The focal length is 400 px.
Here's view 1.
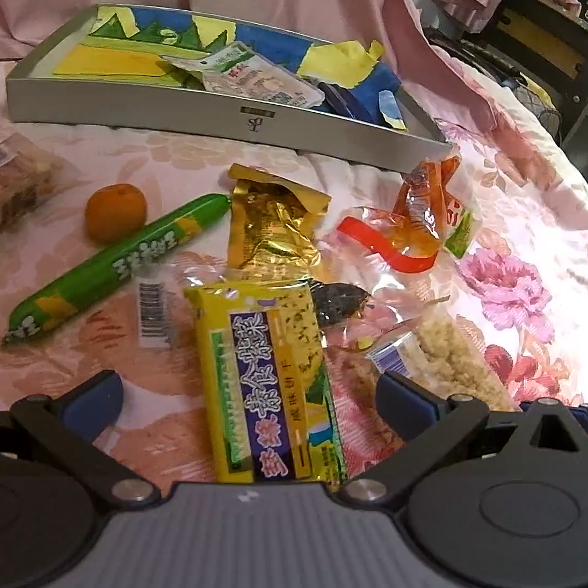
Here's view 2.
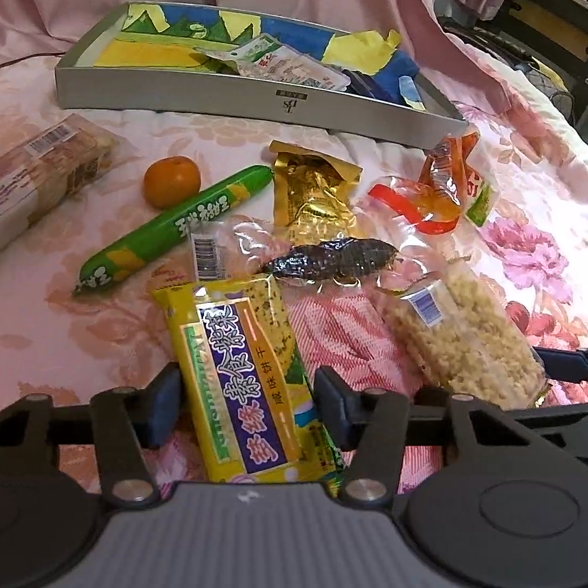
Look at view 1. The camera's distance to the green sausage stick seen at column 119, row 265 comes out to 176 millimetres.
